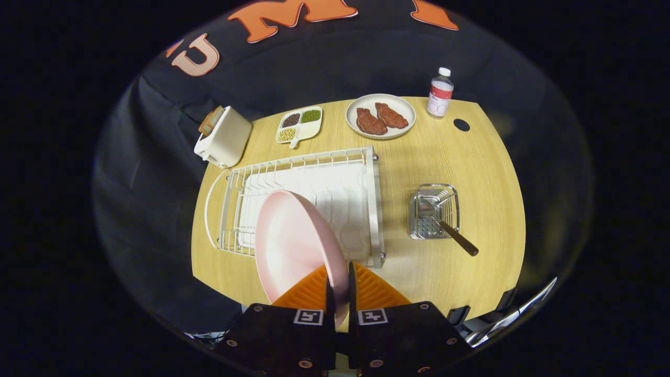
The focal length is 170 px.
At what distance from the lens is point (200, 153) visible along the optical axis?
1.281ft

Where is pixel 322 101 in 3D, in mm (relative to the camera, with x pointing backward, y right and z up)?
(-581, -67, 426)

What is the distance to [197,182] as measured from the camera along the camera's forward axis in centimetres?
74.0

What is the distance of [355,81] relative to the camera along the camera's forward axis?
1.516 feet

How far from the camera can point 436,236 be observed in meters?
0.260

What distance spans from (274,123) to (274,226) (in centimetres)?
49.6

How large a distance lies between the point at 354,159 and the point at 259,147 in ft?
1.119

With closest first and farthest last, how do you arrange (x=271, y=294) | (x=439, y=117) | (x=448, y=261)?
1. (x=271, y=294)
2. (x=448, y=261)
3. (x=439, y=117)

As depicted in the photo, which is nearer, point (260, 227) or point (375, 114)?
point (260, 227)

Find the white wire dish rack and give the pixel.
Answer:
[314, 180]

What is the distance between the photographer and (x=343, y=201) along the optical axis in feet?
1.200

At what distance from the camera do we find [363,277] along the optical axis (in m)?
0.110

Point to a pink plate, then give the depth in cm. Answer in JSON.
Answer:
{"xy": [293, 244], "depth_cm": 20.7}

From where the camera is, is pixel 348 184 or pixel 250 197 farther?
pixel 250 197

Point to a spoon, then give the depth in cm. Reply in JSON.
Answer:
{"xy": [450, 233], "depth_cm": 20.4}

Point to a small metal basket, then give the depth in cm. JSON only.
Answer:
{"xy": [433, 212], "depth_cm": 29.0}

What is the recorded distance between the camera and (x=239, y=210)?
433mm

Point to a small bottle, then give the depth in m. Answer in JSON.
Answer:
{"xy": [440, 92], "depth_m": 0.292}

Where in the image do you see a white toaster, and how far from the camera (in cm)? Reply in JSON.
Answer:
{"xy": [224, 137], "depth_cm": 42.4}

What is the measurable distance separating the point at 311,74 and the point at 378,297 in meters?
0.660

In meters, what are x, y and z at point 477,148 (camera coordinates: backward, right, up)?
(-0.330, 0.366, 0.141)

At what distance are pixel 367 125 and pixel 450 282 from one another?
1.548 ft

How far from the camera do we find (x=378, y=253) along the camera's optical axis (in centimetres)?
23.0
